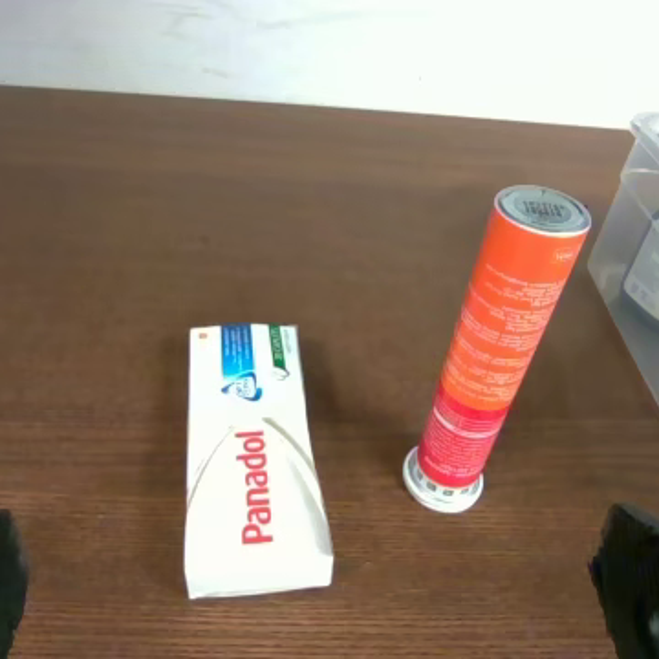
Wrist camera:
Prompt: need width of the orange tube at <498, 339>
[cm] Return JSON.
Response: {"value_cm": 2.6}

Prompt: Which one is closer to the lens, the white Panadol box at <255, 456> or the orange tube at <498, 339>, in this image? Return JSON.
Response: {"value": "orange tube"}

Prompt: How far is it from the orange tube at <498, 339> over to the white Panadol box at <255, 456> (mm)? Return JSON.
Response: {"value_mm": 101}

